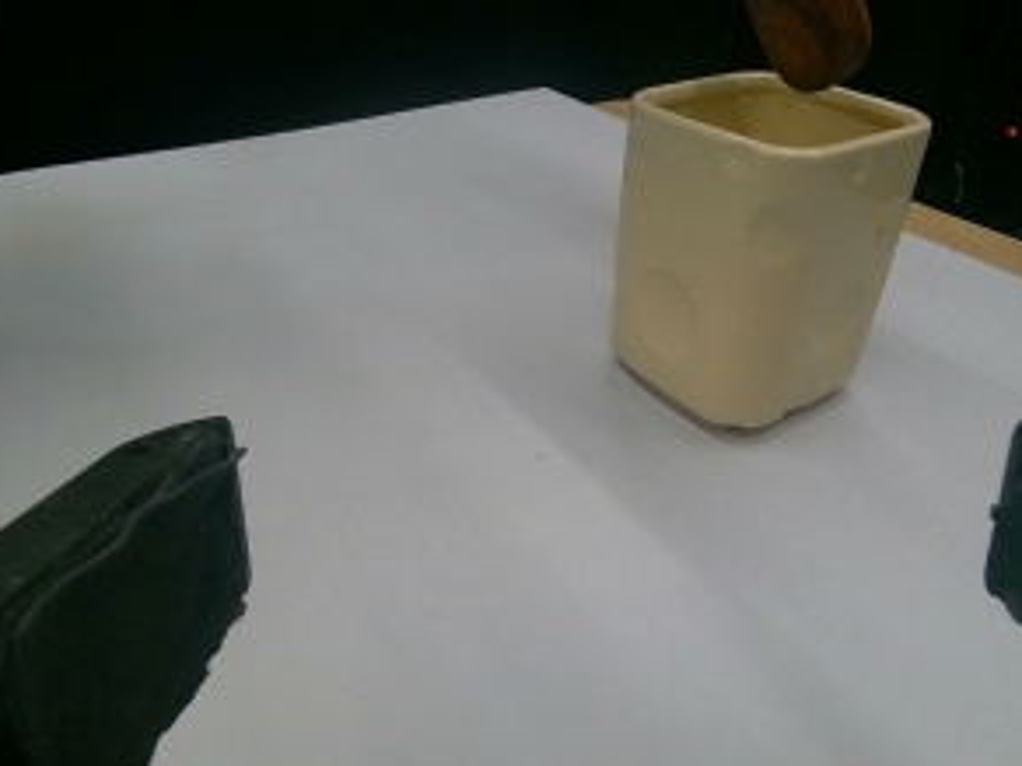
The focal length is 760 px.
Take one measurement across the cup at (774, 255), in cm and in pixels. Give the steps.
Actual span ≈ 9.6 cm
Endpoints: (622, 221), (885, 280)
Span in the image = √((885 − 622)² + (280 − 221)²) = 270 px
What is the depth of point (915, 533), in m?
0.248
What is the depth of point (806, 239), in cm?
23.6
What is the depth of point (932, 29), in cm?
141.9
